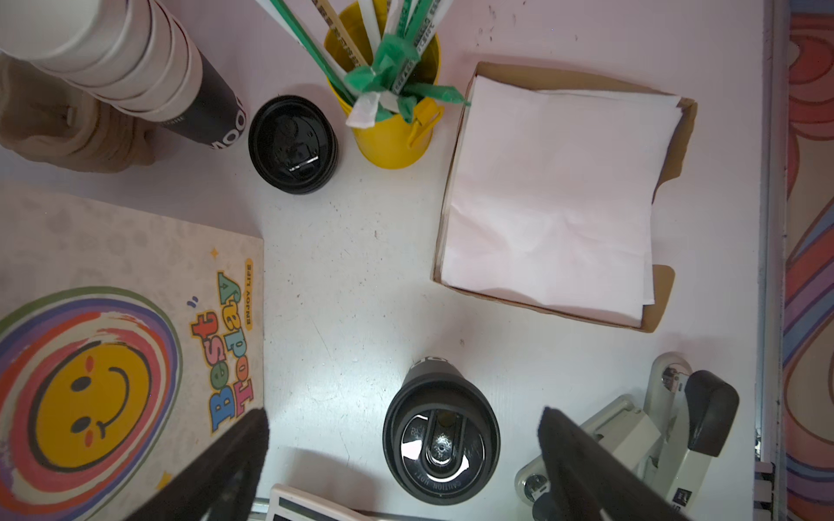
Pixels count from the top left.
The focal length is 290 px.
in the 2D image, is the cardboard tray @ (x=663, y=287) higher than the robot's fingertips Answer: Yes.
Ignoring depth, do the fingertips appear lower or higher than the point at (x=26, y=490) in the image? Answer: In the image, the fingertips appear higher than the point at (x=26, y=490).
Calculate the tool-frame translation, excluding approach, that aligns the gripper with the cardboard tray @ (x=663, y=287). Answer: It's 24.5 cm right and 5.7 cm down in the gripper's frame.
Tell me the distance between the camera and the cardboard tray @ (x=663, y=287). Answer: That's 27.5 cm.
